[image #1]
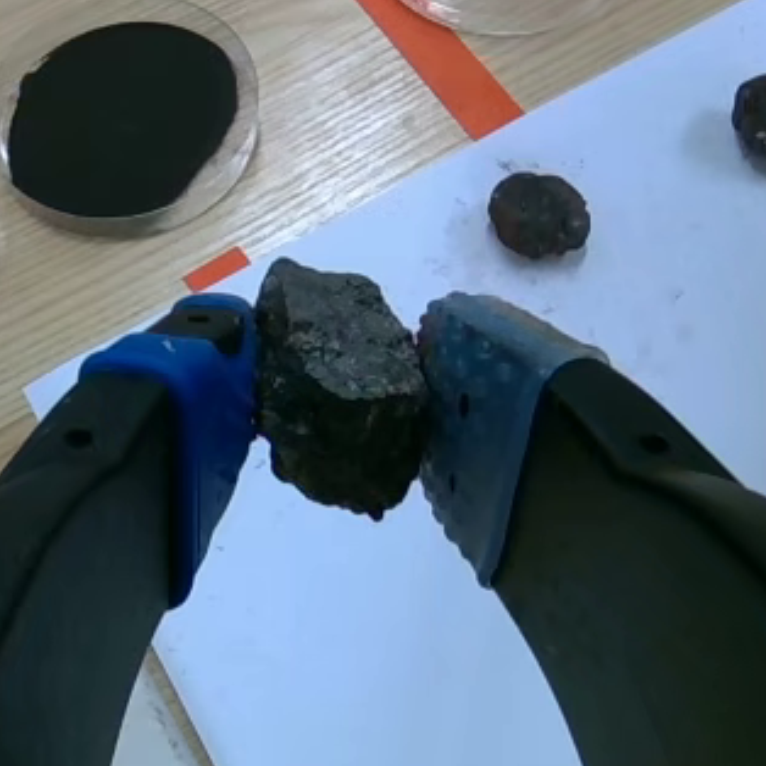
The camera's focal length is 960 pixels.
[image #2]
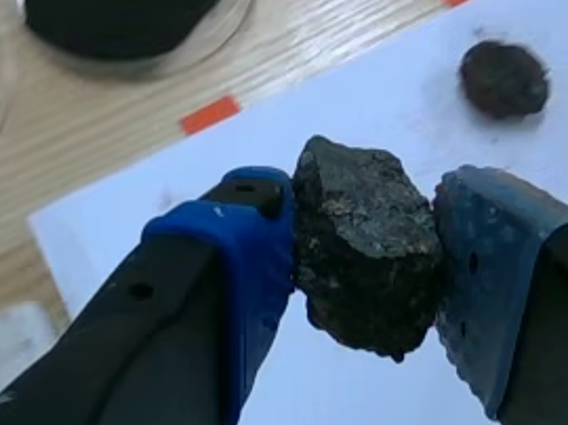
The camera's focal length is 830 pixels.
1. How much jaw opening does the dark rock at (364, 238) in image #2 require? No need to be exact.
1 inch.
